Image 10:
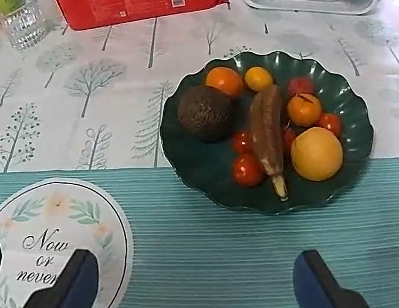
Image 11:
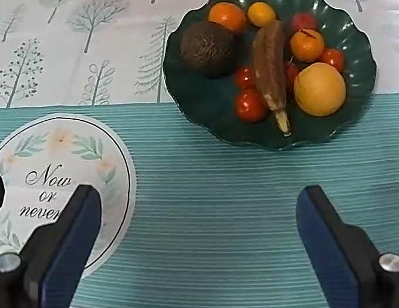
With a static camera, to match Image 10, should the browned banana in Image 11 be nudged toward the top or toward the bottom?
Toward the bottom

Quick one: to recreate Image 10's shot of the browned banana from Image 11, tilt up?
Yes

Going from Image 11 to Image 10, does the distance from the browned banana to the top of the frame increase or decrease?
Increase

